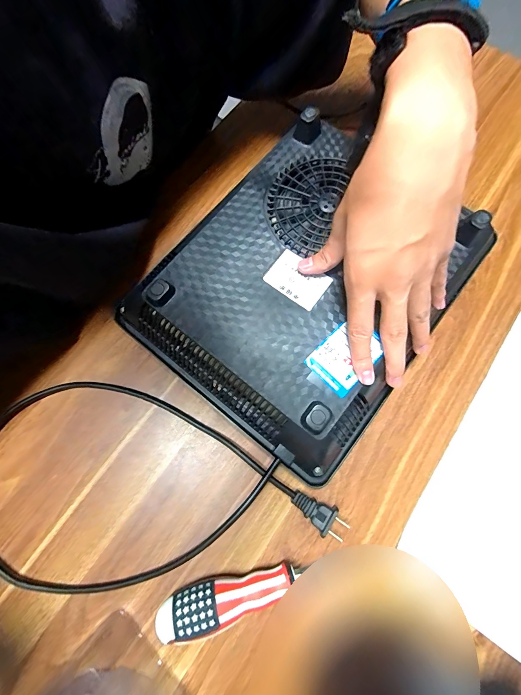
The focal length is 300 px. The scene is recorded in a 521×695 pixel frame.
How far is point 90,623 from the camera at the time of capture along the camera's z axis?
0.853ft

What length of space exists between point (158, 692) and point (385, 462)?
0.890 ft

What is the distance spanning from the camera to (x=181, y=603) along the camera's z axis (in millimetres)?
240

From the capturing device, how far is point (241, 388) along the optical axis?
10.49 inches

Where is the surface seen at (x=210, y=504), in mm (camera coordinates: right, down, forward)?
(-47, 148, 284)

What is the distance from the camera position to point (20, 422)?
0.303 m

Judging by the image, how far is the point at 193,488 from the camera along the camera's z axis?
0.944ft

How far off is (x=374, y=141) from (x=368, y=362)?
15.8cm

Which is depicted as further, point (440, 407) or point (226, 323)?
point (440, 407)

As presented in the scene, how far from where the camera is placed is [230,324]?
0.906 feet

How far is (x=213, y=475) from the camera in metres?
0.291

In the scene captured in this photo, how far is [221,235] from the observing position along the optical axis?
11.60 inches

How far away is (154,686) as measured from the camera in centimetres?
24.8

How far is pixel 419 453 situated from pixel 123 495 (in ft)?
0.950

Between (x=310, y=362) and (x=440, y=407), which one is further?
(x=440, y=407)

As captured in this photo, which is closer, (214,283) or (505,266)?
(214,283)

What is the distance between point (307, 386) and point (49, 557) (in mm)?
282

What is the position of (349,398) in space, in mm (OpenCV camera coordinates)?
(75, 43, 256)

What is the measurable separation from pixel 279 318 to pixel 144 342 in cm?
14.4

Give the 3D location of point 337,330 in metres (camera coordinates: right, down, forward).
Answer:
(0.069, -0.016, 0.272)

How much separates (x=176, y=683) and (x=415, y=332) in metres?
0.359
